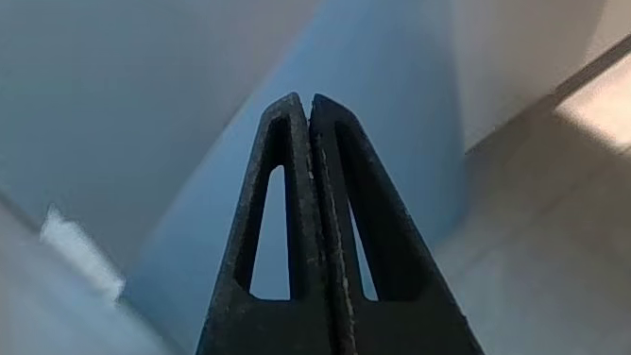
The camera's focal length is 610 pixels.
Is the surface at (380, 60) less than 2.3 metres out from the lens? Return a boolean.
true

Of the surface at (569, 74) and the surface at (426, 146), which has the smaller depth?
the surface at (426, 146)

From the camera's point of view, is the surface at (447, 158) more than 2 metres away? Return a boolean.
false

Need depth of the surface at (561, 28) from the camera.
1.24 metres

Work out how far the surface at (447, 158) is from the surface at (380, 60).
0.36 metres

